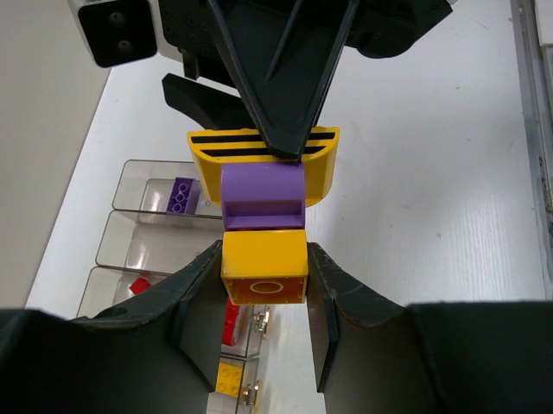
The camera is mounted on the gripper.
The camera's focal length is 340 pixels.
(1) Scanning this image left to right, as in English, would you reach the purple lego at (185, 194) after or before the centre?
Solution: before
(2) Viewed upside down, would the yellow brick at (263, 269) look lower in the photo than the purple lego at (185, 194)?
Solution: no
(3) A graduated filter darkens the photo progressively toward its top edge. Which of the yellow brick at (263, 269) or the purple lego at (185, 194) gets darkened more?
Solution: the purple lego
